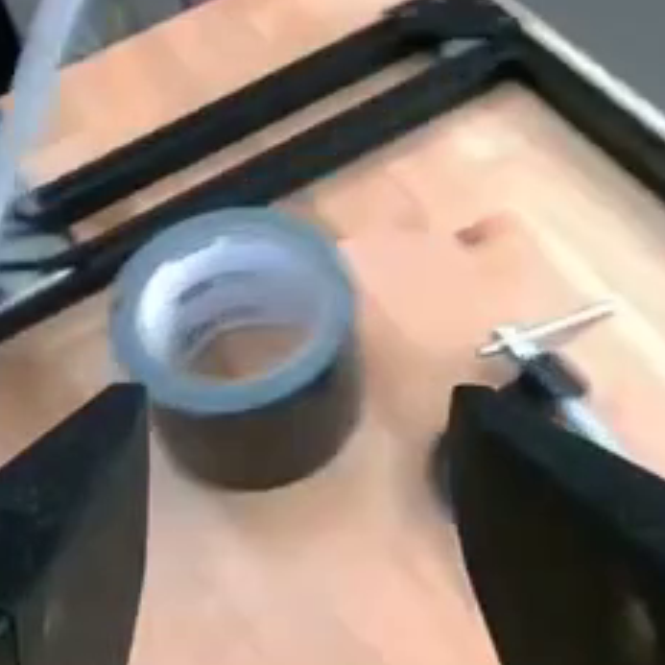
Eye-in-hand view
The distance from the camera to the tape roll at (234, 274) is 432 mm.
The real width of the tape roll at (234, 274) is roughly 98 mm.
